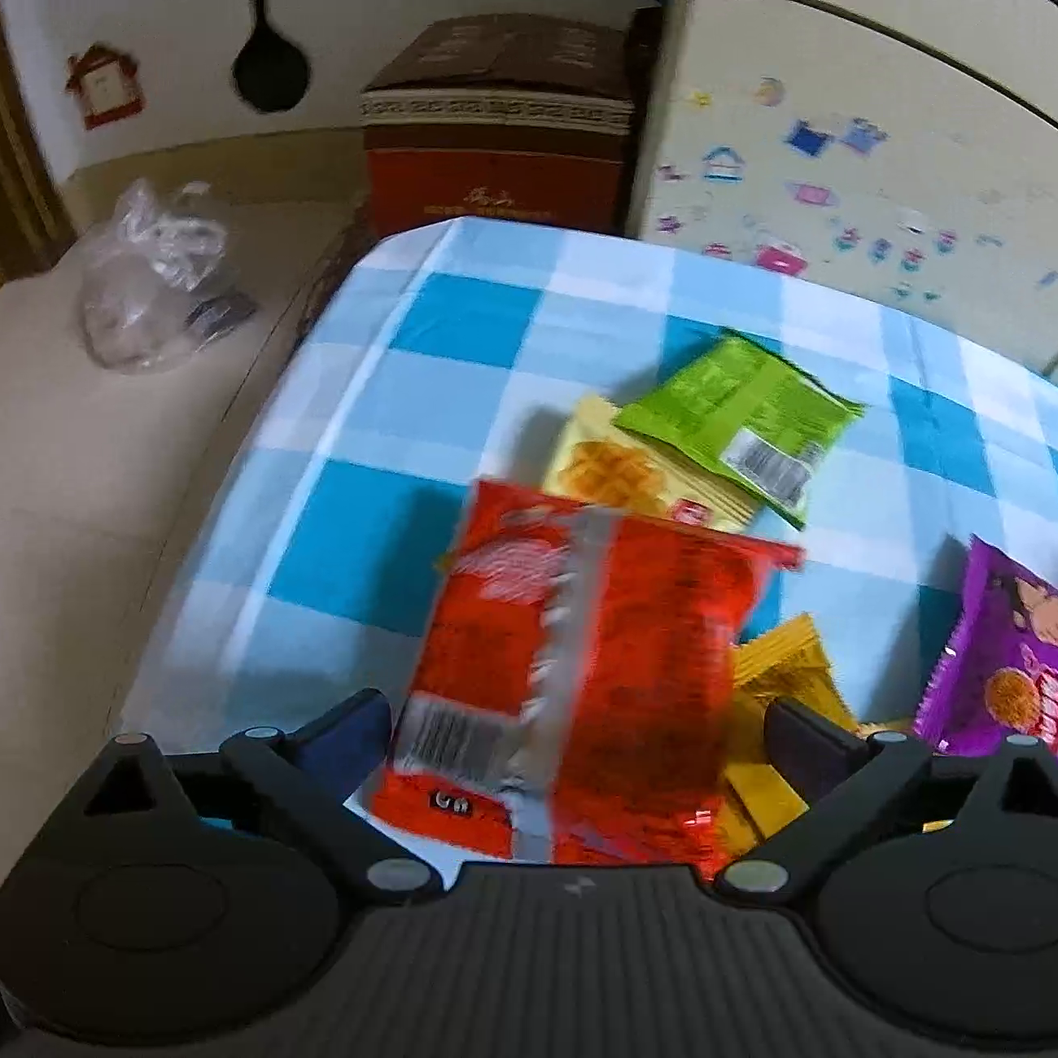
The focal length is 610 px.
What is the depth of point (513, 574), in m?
0.15
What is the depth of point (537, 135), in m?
0.38
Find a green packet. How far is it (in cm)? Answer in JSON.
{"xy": [743, 413], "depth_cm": 20.8}
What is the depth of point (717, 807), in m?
0.12
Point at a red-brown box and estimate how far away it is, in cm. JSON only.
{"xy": [499, 115], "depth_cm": 36.2}
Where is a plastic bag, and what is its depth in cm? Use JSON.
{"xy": [159, 291], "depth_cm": 47.3}
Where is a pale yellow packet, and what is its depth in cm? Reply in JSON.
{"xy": [603, 465], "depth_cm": 19.2}
